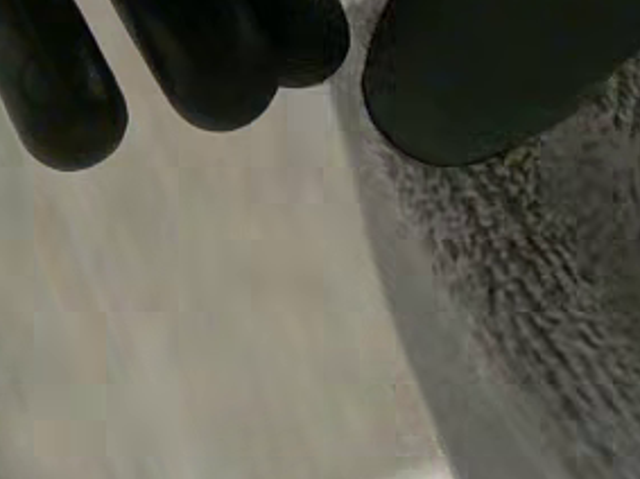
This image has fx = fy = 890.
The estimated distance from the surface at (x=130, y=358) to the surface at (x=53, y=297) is 0.073m.
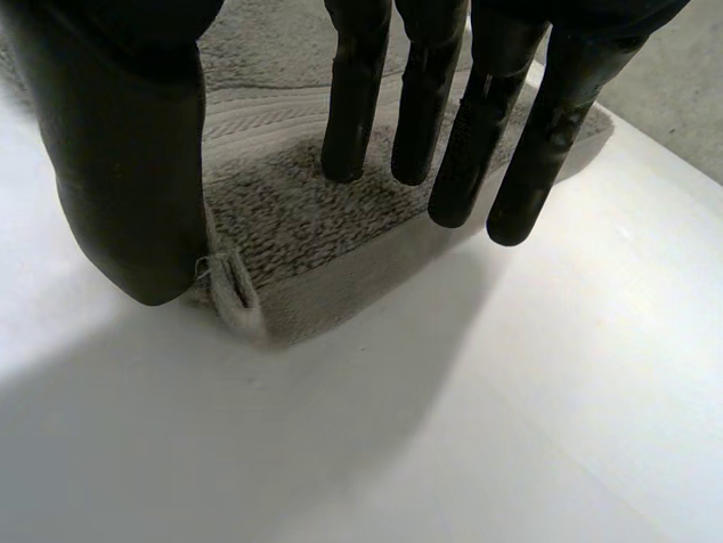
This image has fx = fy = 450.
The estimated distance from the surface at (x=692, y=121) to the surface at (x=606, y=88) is 0.102m.
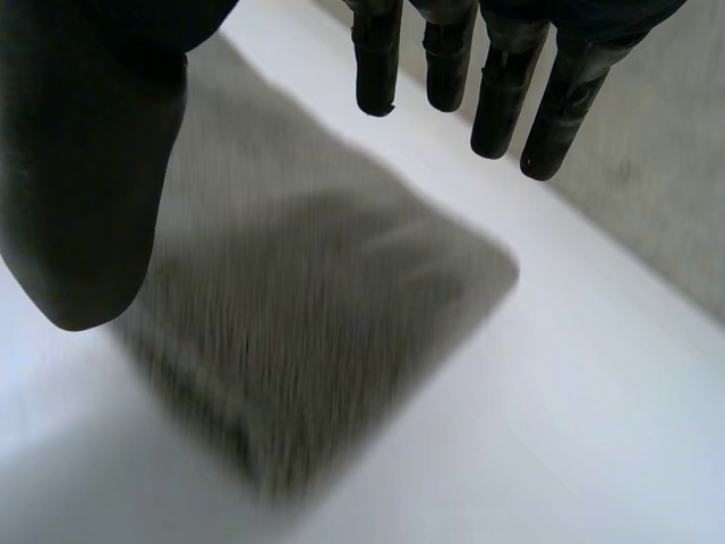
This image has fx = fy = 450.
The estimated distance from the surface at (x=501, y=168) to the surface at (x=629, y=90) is 0.187m.
